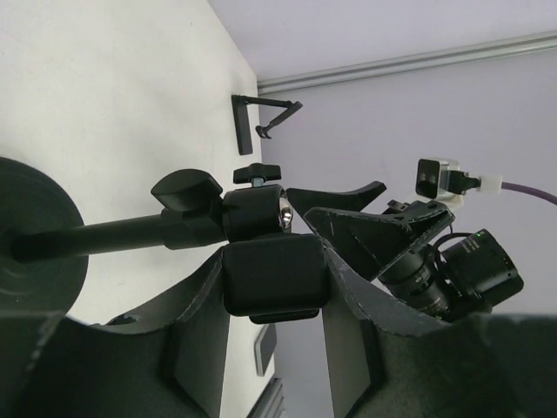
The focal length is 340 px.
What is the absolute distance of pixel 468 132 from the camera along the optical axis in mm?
767

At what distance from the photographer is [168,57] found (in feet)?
1.368

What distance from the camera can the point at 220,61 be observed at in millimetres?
593

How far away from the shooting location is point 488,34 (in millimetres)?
710

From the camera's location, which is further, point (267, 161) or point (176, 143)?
point (267, 161)

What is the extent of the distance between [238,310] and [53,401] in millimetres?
73

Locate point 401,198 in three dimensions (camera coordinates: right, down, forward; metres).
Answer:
(0.280, -0.038, 0.790)

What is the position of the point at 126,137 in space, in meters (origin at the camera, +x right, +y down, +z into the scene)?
(-0.148, -0.074, 0.326)

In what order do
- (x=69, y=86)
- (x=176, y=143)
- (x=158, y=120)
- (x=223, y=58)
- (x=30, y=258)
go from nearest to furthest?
(x=30, y=258) → (x=69, y=86) → (x=158, y=120) → (x=176, y=143) → (x=223, y=58)

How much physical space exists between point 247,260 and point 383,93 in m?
0.806

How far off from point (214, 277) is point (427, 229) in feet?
0.813

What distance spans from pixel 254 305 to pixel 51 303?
0.185 meters

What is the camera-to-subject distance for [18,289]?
196mm

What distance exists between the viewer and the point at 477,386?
3.3cm

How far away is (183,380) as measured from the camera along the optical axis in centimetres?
6.7

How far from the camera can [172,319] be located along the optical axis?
7.3cm

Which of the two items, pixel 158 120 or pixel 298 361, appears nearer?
pixel 158 120

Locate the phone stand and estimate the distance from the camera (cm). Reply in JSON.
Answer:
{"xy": [243, 126], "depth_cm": 66.1}
